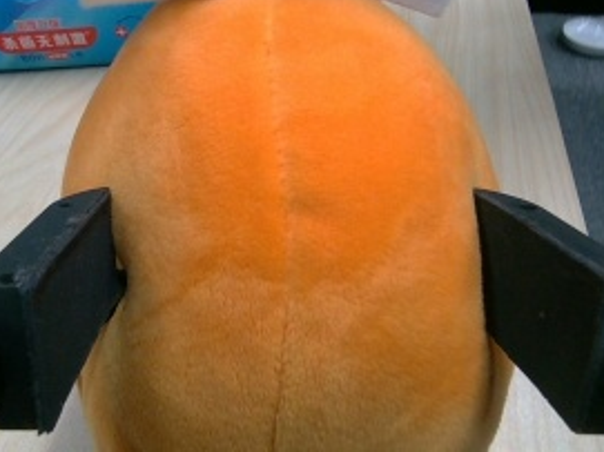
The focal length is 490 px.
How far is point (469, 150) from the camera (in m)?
0.092
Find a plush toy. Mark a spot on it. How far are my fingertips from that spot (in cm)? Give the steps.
Where the fingertips would meet: at (286, 217), depth ≈ 11.4 cm
Plush toy: at (279, 141), depth ≈ 7.6 cm
Forward = object depth - fingertip depth = 7.6 - 11.4 = -3.8 cm
Right of the fingertips ≈ -0.4 cm
Down from the fingertips ≈ -1.4 cm
Straight-line distance = sqrt(forward^2 + right^2 + down^2) = sqrt((-3.8)^2 + (-0.4)^2 + (-1.4)^2) = 4.1 cm
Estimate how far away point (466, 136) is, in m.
0.093
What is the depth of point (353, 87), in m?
0.081
